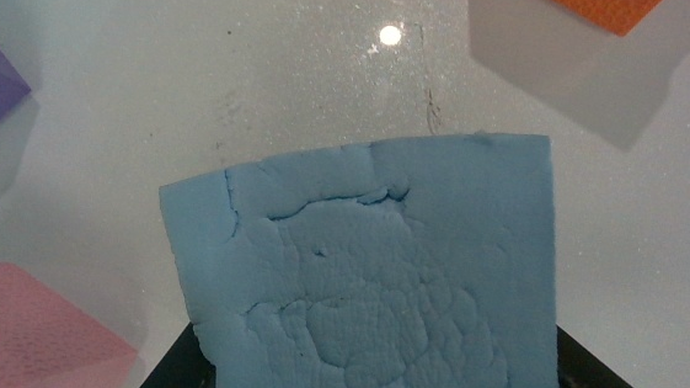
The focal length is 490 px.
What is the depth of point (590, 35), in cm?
17.1
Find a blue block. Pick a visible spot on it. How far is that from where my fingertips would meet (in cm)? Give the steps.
Where the fingertips would meet: pixel (335, 280), depth ≈ 10.0 cm
Blue block: pixel (368, 287), depth ≈ 7.0 cm
Forward = object depth - fingertip depth = 7.0 - 10.0 = -3.0 cm
Right of the fingertips ≈ 0.2 cm
Down from the fingertips ≈ -0.6 cm
Straight-line distance = √(forward² + right² + down²) = √((-3.0)² + 0.2² + (-0.6)²) = 3.1 cm
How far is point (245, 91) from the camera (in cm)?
18.9
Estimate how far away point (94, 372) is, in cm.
14.5
